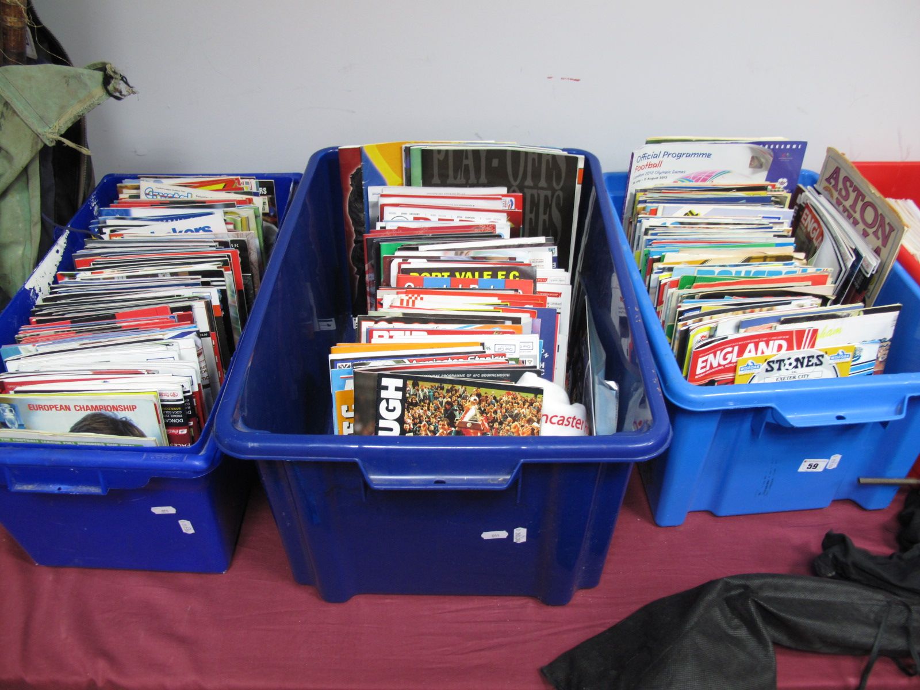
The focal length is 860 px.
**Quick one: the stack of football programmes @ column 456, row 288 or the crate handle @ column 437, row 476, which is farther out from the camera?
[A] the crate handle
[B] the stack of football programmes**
B

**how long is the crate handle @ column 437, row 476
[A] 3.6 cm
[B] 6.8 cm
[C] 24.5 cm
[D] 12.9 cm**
D

